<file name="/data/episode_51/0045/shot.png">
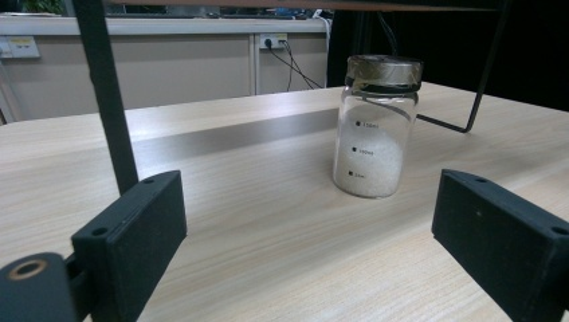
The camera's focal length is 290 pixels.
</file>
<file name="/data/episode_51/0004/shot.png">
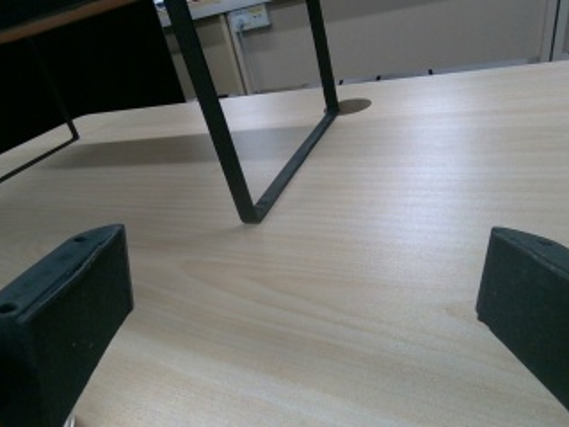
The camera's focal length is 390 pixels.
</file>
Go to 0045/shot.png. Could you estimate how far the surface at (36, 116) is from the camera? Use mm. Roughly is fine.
1255
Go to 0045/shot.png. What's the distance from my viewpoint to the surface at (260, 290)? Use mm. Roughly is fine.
195
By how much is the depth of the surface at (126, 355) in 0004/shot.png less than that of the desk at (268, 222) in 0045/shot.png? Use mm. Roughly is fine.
147
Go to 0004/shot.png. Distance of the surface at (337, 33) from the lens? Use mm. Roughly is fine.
1258
